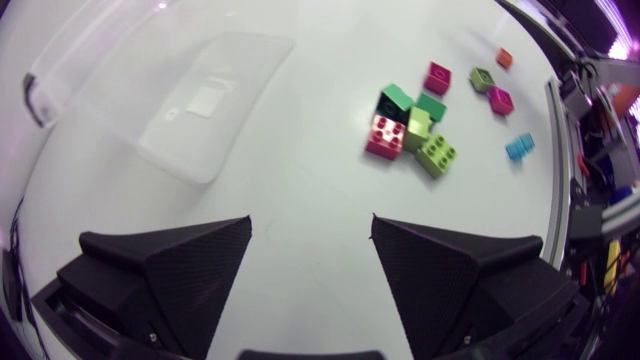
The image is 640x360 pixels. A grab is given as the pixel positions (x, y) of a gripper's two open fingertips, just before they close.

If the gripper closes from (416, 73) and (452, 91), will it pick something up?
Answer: Yes

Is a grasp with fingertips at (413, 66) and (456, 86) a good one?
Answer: Yes

